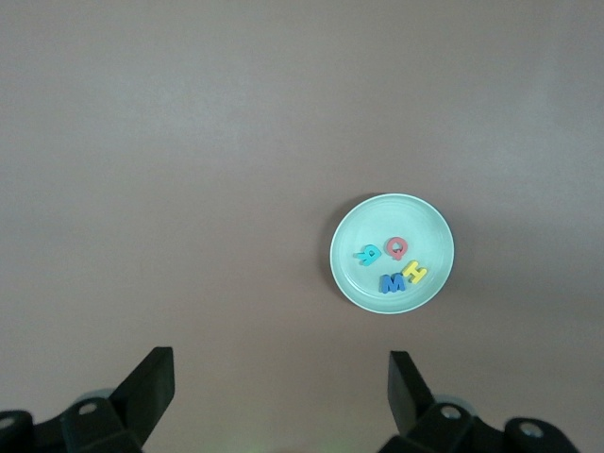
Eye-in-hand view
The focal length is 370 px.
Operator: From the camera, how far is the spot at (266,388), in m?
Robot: 0.661 metres.
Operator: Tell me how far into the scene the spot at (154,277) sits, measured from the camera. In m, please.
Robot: 0.621 metres.
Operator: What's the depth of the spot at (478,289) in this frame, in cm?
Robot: 62.3 centimetres.
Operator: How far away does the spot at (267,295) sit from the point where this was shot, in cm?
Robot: 62.7 centimetres.
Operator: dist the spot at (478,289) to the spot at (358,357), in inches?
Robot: 9.4 inches.
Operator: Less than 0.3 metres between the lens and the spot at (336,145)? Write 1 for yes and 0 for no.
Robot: 0
